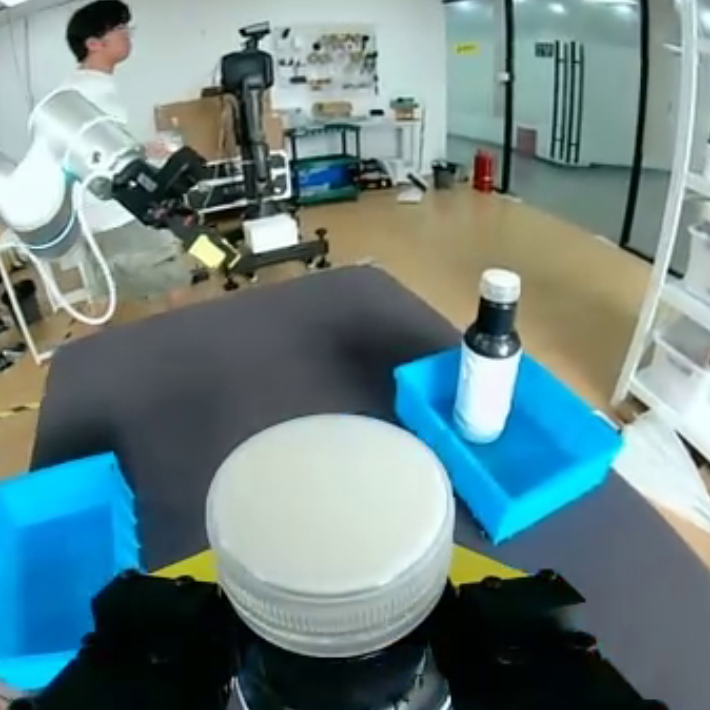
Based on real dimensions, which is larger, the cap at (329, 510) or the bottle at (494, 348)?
bottle
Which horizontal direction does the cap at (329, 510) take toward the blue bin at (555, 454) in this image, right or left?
right
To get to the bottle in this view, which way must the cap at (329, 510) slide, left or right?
right
